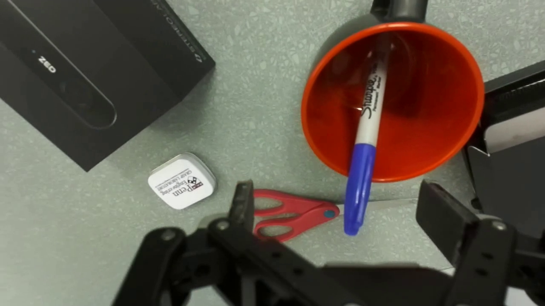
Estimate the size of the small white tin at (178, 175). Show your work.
Real size ~ 5.2 cm
Opposite edges: (169, 159), (195, 203)
Apparent size = sqrt((195 - 169)**2 + (203 - 159)**2) = 51 px
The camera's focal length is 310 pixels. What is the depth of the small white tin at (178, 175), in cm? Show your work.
Distance = focal length * real size / apparent size = 310 * 5.2 / 51 = 31.6 cm
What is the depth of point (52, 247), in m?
0.415
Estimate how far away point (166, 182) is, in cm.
30.6
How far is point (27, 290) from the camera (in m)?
0.485
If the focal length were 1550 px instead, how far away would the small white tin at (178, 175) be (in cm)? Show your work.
Distance = focal length * real size / apparent size = 1550 * 5.2 / 51 = 158.0 cm
